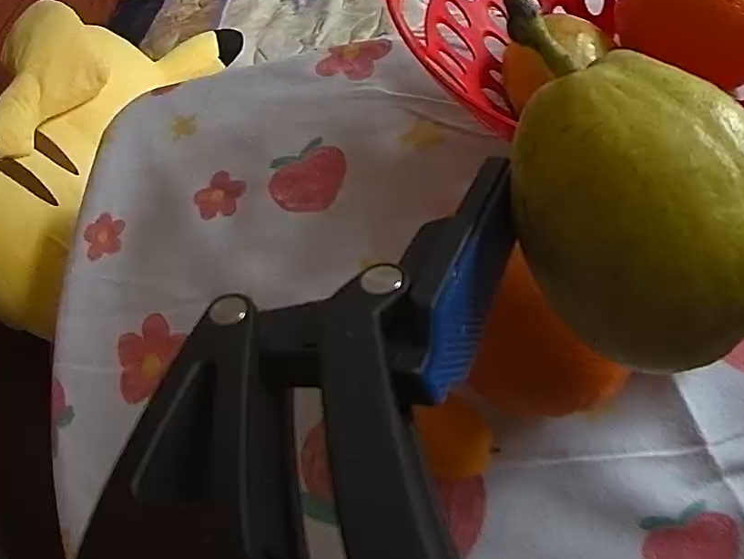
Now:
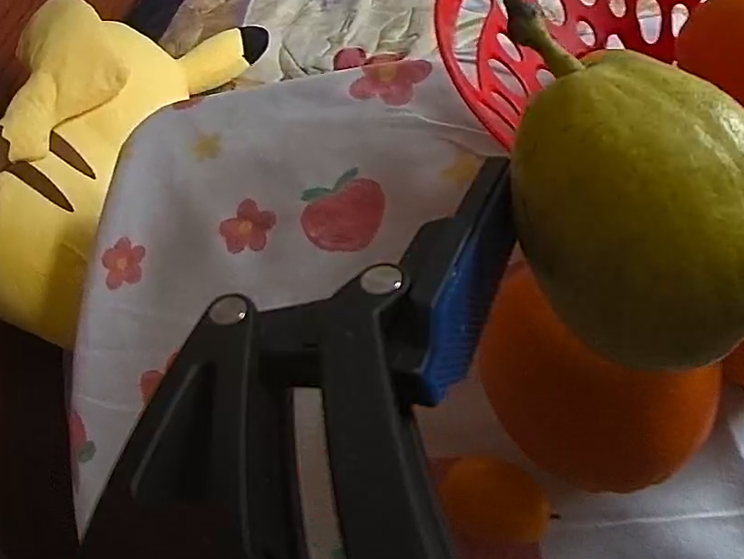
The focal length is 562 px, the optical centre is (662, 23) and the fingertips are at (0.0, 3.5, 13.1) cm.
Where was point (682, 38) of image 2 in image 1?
[622, 4]
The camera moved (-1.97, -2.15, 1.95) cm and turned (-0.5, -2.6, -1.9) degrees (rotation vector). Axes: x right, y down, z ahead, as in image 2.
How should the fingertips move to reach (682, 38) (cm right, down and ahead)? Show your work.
Same point in image 1: (622, 4)
Lens distortion: small
Without the rotation = (622, 4) rotated by (0.5, 2.6, 1.9) degrees = (648, -2)
Shift in y = -2 - 38 = -40 px
Pixels from centre = -2 - 23 = -25 px
Depth = (focal length * move down - pixels from centre * move ahead) / shift = (562 * (-2.15) - (-25) * 1.95) / (-40) = (-1208.3 - (-48.75)) / (-40) = -1159.55 / (-40) = 29.0 cm
Right of the camera = (x - centre x) * depth / focal length = (682 - 662) * 29.0 / 562 = 1.0 cm
Down from the camera = (y - centre y) * depth / focal length = (38 - 23) * 29.0 / 562 = 0.8 cm
From the fingertips = (right, down, depth) - fingertips = (1.0, 0.8, 29.0) - (0.0, 3.5, 13.1) = (1.0, -2.7, 15.9) cm
Between the fingers? no
